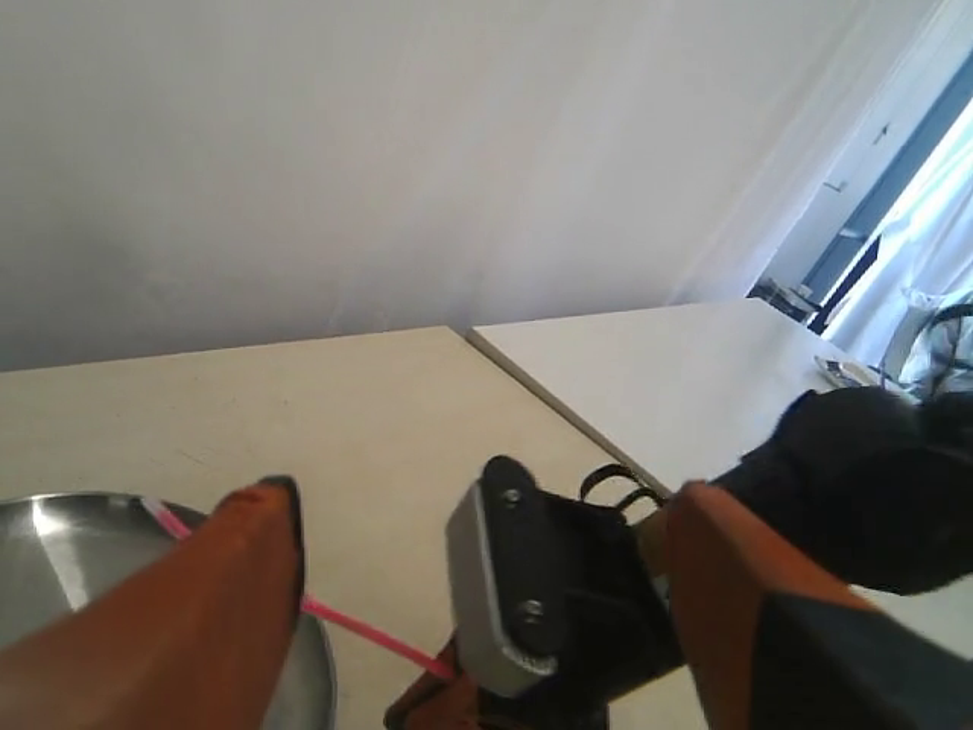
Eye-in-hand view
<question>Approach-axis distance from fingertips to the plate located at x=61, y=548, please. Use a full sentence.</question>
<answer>For the fingertips to be even with the plate located at x=61, y=548, the arm must advance 11.4 inches.</answer>
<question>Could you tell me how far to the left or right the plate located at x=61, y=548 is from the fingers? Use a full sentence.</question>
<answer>Laterally, the plate located at x=61, y=548 lies away from the gripper tips by 10.4 inches left.</answer>
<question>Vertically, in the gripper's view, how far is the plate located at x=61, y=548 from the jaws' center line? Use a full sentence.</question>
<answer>On the wrist cam picture, the plate located at x=61, y=548 is away from where the fingers aim, vertically, by 8.6 inches down.</answer>
